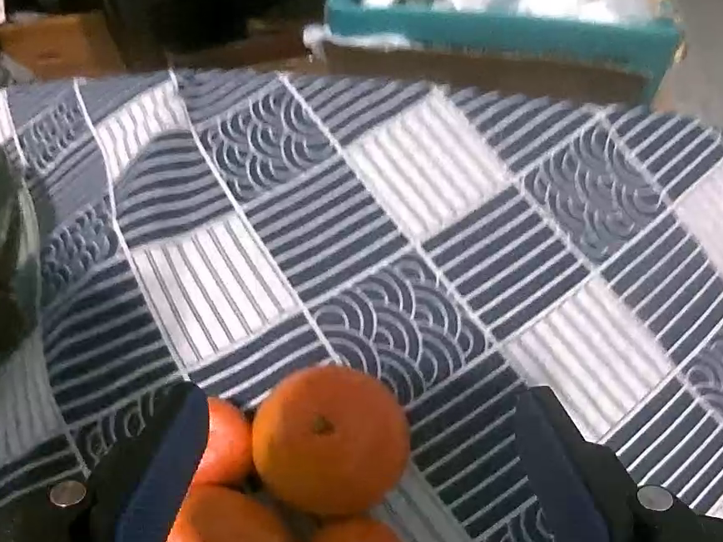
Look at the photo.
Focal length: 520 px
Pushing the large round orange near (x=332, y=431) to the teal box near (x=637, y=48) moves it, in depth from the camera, farther
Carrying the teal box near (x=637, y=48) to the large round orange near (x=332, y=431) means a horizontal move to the left in the frame.
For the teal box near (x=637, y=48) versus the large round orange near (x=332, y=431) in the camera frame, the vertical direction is up.
